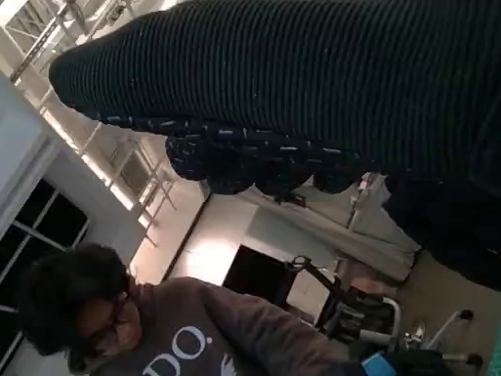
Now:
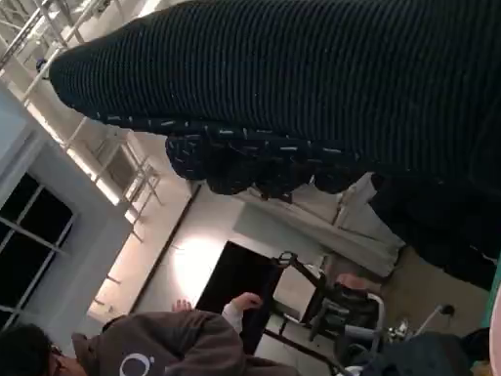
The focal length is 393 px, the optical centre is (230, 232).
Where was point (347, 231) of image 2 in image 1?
[362, 235]
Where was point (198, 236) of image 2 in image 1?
[212, 240]
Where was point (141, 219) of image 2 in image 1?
[154, 223]
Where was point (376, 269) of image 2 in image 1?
[392, 272]
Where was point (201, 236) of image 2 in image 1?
[214, 240]
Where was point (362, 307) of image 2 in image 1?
[378, 311]
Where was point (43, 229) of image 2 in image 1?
[58, 234]
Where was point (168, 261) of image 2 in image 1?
[182, 265]
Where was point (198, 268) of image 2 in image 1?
[212, 272]
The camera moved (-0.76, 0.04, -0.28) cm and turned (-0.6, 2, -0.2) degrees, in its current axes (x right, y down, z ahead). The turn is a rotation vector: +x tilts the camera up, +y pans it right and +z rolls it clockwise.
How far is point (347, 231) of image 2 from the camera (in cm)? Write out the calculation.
In image 1: (362, 235)
Lens distortion: small
Without the rotation = (362, 235) rotated by (0.6, -2, 0.2) degrees = (347, 231)
Shift in x = 347 - 347 = 0 px, too small to triangulate
Depth by eye: about 427.5 cm
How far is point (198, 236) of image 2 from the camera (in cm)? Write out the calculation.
In image 1: (212, 240)
Lens distortion: small
Without the rotation = (212, 240) rotated by (0.6, -2, 0.2) degrees = (198, 236)
Shift in x = 198 - 198 = 0 px, too small to triangulate
Depth by eye: about 477.1 cm
